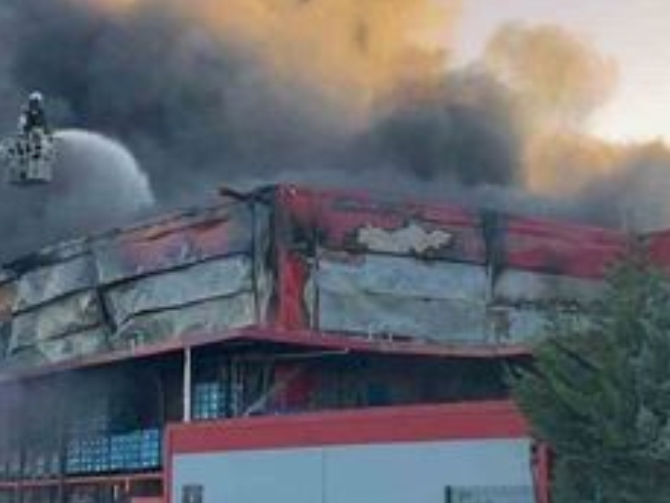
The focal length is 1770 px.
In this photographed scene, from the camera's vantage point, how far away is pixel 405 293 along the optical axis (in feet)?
125

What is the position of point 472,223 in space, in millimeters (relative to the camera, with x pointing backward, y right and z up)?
(-39497, 3056, 621)

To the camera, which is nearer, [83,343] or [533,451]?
[533,451]

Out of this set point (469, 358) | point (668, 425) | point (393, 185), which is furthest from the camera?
point (393, 185)

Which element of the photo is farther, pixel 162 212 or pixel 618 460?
pixel 162 212

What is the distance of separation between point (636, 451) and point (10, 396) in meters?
26.0

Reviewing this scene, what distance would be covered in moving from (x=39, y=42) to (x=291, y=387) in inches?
661

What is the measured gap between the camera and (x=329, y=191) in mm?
37374

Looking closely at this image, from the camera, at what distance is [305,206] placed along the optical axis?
36.6m

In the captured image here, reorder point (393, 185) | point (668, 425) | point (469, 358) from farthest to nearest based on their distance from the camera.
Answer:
point (393, 185) → point (469, 358) → point (668, 425)

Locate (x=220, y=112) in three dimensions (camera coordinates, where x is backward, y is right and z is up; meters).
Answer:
(-49.26, -3.19, 3.88)

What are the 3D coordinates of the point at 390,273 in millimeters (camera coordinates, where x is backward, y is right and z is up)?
(-37955, 1186, -468)

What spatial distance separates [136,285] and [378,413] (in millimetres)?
17723

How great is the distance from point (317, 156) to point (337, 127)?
1614mm

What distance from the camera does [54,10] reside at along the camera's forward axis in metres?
49.4

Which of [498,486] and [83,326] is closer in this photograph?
[498,486]

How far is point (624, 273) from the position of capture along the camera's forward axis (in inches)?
774

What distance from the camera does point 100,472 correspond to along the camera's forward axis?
38.5m

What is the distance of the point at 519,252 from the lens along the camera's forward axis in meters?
40.1

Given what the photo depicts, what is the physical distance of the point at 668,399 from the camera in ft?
60.5

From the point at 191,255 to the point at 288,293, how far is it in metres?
3.05

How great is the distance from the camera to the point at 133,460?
123ft

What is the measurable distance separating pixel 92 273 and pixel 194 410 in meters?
4.82
